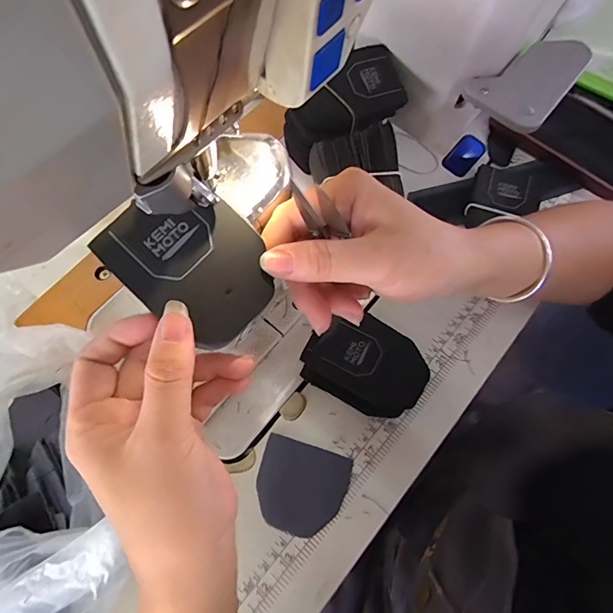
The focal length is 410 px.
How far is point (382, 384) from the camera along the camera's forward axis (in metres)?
0.329

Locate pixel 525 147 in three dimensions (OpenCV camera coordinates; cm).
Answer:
(22.5, -16.4, 42.4)

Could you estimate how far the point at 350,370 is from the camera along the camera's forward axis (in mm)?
332

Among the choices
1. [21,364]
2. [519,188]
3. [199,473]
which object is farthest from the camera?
[519,188]

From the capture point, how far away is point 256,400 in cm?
34.8

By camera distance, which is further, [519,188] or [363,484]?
[519,188]

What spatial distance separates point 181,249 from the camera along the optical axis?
0.197 metres

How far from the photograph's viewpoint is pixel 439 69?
357 millimetres

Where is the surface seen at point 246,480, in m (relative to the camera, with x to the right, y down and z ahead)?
(-0.048, 0.140, 0.332)

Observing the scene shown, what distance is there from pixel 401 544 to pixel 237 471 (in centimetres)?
19.9

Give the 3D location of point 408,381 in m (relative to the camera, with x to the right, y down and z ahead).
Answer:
(0.082, 0.060, 0.331)

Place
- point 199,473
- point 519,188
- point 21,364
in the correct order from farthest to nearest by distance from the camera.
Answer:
point 519,188 > point 21,364 > point 199,473

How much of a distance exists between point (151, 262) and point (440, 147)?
356mm

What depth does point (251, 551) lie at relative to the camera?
31.4 centimetres

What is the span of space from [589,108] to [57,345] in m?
0.549

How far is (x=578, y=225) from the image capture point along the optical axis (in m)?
0.293

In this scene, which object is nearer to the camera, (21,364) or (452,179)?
(21,364)

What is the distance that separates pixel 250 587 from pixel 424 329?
0.812 feet

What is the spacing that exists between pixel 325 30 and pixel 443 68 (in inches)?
11.71

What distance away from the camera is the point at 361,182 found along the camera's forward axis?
0.676ft

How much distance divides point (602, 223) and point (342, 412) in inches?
9.39

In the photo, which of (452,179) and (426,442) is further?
(452,179)

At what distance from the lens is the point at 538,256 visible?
0.842 ft
